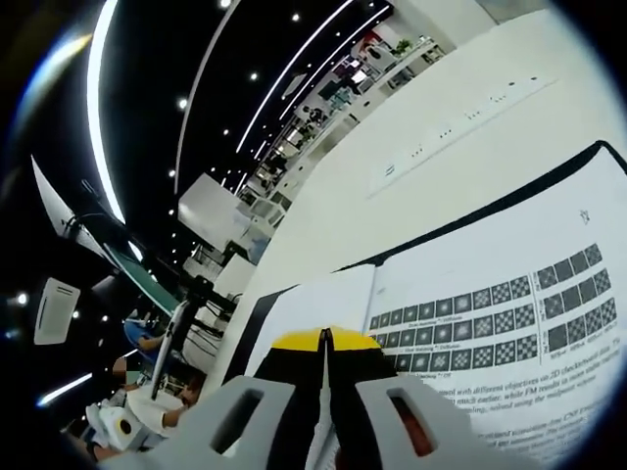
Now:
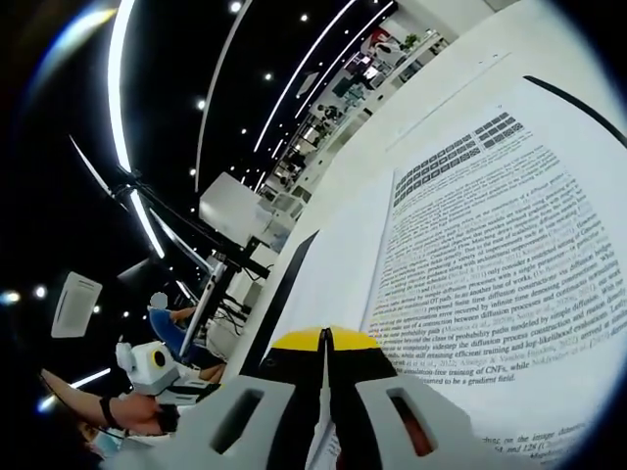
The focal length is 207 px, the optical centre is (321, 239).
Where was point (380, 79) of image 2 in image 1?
[368, 84]
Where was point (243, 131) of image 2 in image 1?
[225, 132]
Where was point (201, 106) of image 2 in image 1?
[183, 105]
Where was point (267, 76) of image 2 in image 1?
[253, 76]
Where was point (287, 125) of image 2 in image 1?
[271, 127]
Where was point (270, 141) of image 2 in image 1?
[253, 142]
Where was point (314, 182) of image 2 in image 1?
[294, 189]
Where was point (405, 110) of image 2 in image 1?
[394, 131]
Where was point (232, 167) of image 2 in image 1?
[213, 169]
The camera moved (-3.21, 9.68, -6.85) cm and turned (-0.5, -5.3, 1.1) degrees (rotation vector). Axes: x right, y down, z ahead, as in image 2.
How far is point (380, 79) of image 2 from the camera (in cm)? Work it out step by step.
In image 1: (368, 84)
Lens distortion: too large to triangulate
Estimated depth ≈ 297.9 cm
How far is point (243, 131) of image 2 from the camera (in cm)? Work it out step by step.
In image 1: (225, 132)
Lens distortion: too large to triangulate
Estimated depth ≈ 422.4 cm
